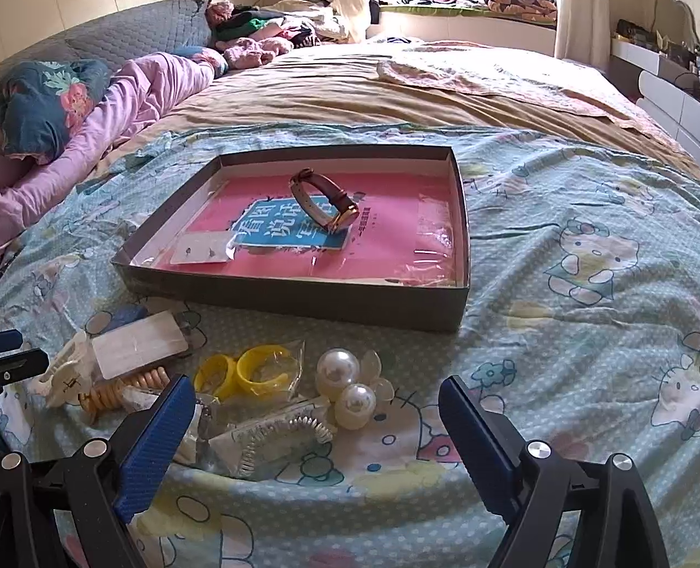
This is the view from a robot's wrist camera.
The spot at pixel (233, 315): more than 59 centimeters from the lens or not? True or false?
Answer:
False.
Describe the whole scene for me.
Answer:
A shallow dark-edged box with a pink bottom sits on a bed covered with a blue cartoon-print sheet, and a watch with a brown strap is in the box. In front of it are small accessories, including yellow rings, pearl-like balls, coiled bands and clear packets. Behind are a tan cover, a purple blanket and a pile of clothes.
What is the Euclidean distance between the shallow grey cardboard box lid at (297, 303) and the white card at (136, 349)? (in cm)
Answer:
12.3
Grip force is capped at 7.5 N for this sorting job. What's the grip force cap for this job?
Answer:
7.5 N
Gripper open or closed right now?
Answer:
Open
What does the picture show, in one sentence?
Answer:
A bed with a shallow box holding a brown-strapped watch, and a scatter of small accessories in front of it.
